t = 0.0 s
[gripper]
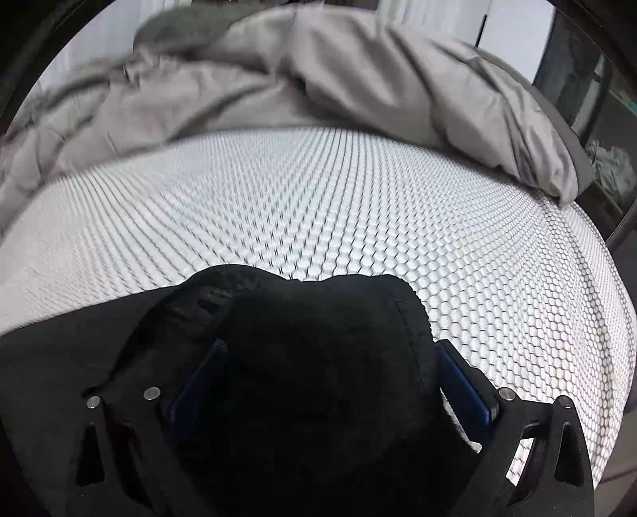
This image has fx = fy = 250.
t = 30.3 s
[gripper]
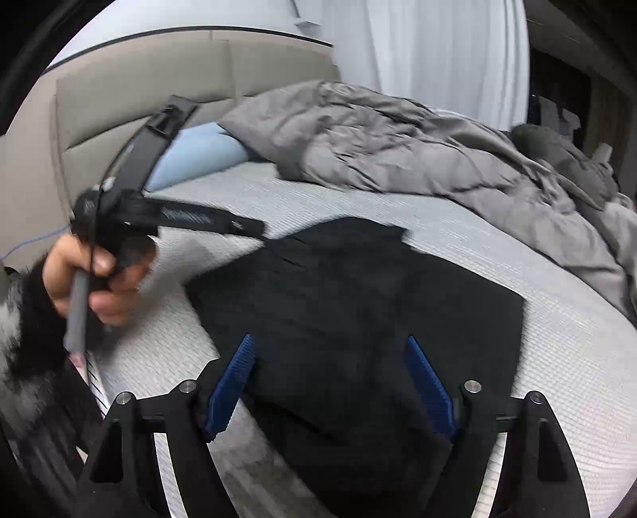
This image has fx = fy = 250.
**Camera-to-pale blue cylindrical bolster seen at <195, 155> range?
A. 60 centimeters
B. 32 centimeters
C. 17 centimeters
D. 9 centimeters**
A. 60 centimeters

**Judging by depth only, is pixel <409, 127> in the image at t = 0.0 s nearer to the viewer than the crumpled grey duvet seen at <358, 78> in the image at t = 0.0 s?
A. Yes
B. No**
B. No

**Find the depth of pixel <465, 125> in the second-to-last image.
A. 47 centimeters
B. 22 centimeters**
B. 22 centimeters

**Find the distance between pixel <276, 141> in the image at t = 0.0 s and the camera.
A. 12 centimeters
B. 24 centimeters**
B. 24 centimeters

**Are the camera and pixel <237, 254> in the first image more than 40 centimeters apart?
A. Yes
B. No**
B. No

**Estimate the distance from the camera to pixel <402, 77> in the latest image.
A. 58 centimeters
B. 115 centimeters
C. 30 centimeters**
B. 115 centimeters

